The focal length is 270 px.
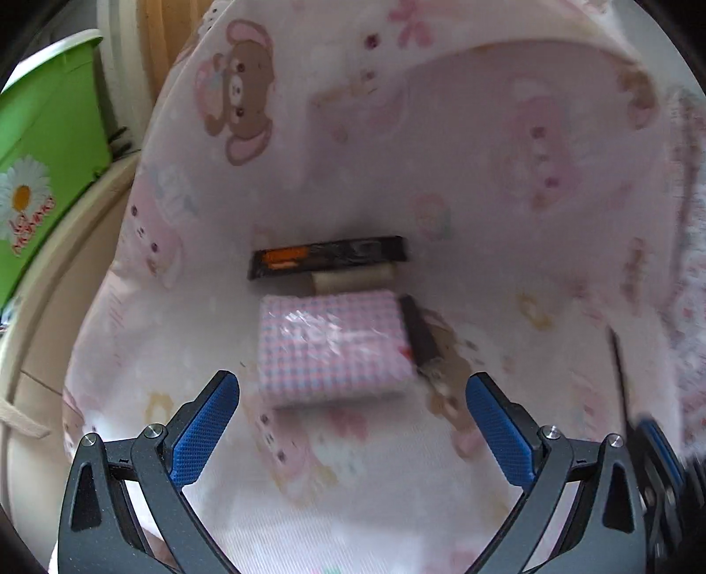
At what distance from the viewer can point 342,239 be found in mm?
172

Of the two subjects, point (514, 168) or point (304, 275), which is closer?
point (514, 168)

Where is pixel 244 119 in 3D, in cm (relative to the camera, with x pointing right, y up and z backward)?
(-6.5, 10.7, -13.1)

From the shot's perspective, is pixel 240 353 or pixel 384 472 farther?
pixel 240 353

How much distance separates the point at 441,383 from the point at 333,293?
8.3 cm

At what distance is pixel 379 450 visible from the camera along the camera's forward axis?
0.399 ft

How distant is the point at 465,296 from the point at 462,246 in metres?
0.037

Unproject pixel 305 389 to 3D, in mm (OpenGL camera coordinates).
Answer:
(-21, -43, -116)

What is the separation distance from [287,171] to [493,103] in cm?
12.5

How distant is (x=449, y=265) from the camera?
0.561 ft

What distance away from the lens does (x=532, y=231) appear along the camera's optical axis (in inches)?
5.65

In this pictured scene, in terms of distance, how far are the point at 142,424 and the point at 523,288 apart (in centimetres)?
28.4

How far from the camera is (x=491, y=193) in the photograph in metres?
0.133

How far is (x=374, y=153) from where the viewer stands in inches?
5.45

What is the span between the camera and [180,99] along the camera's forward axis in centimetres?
10.5

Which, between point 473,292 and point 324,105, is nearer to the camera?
point 324,105

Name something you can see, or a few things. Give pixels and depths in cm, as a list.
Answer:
- pink bear-print seat cover (441, 177): 13.7 cm

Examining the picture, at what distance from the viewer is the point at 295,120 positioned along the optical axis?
0.127 metres
